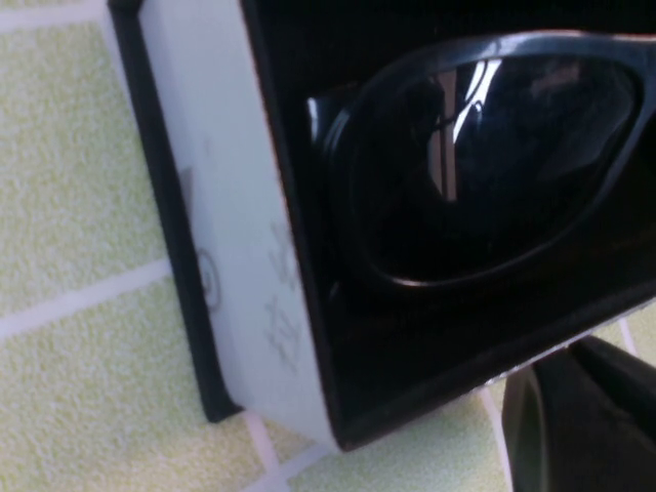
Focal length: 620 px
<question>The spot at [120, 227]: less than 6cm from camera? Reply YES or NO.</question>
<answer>NO</answer>
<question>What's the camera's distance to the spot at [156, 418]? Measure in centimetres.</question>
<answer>about 10.3cm</answer>
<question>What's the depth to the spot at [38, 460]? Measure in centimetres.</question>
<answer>about 9.4cm</answer>
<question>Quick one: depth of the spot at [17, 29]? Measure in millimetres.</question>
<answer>about 96mm</answer>
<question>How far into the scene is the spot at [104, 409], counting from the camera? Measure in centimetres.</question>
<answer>about 9.9cm</answer>
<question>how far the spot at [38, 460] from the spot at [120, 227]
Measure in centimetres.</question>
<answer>about 3.8cm</answer>
